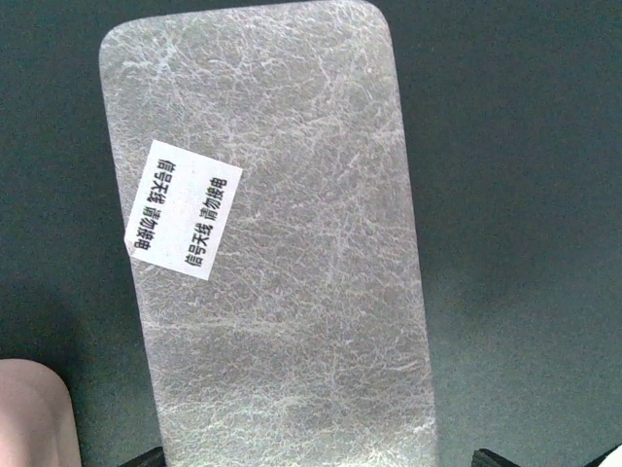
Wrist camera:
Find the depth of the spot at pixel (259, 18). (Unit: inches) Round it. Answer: 3 inches
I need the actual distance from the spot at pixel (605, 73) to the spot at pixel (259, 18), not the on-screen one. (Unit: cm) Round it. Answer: 11 centimetres
